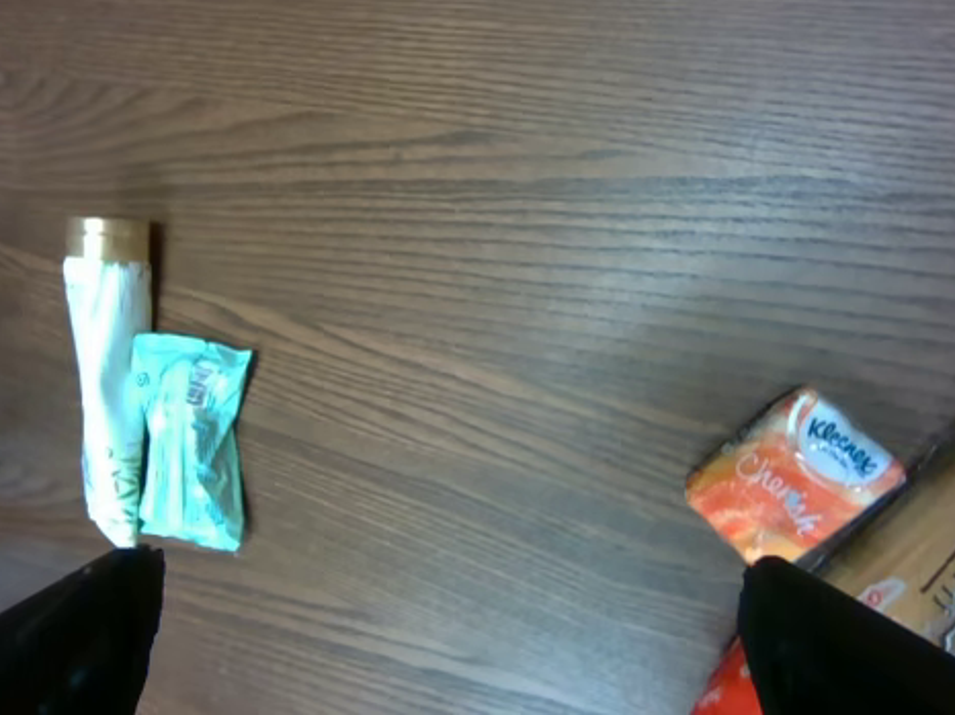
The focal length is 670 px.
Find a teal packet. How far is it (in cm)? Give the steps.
Location: (191, 373)
Edges: (183, 540), (192, 339)
Size in the image = sqrt((192 - 183)**2 + (540 - 339)**2) = 201 px
Real size ~ 12.2 cm
Distance from the camera = focal length * real size / size in the image = 670 * 12.2 / 201 = 40.7 cm
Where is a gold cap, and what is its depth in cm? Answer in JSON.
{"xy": [113, 240], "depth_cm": 39.5}
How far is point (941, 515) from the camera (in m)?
0.249
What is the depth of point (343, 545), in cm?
39.6
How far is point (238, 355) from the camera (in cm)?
40.1
